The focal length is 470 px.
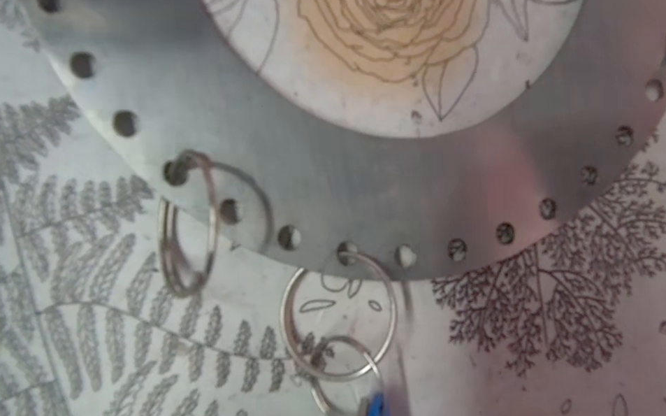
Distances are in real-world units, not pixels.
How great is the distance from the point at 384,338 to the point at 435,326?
1.1cm

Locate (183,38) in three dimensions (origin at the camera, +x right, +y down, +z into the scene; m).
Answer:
(-0.027, -0.029, 0.095)

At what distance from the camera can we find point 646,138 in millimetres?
100

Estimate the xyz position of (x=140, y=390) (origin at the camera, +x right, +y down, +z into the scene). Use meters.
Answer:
(-0.036, 0.033, 0.092)

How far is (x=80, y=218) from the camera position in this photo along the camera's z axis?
0.304 feet

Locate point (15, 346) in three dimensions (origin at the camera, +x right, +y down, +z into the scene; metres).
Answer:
(-0.056, 0.024, 0.091)

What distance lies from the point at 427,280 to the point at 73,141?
0.07 meters

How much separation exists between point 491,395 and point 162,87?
8.8cm

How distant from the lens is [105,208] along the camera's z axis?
3.66 inches

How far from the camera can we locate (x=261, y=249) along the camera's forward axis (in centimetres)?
9.4

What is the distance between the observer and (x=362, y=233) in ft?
0.31

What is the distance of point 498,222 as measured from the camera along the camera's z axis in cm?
9.7

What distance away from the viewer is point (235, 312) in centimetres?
9.4

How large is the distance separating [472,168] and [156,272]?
0.07 metres

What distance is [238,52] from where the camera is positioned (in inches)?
3.75

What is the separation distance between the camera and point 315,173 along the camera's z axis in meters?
0.10

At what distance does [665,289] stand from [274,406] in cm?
9.1
